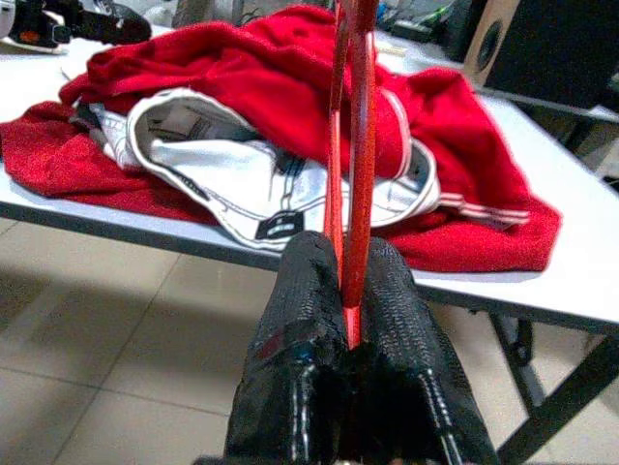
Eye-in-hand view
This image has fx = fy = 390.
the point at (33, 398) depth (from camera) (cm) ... 85.8
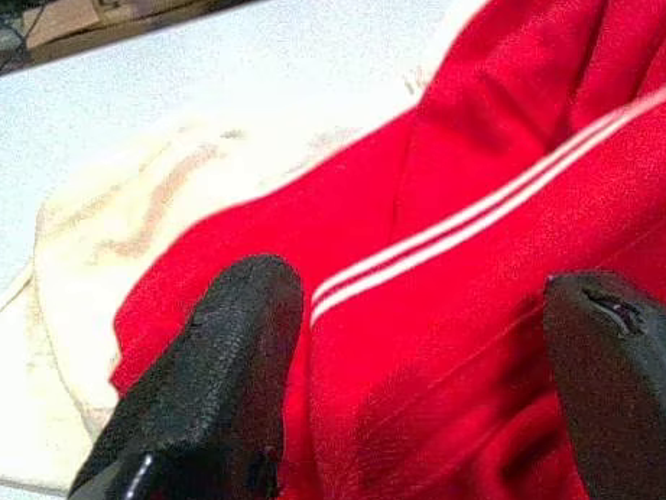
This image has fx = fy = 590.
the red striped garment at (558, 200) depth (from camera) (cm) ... 12.2
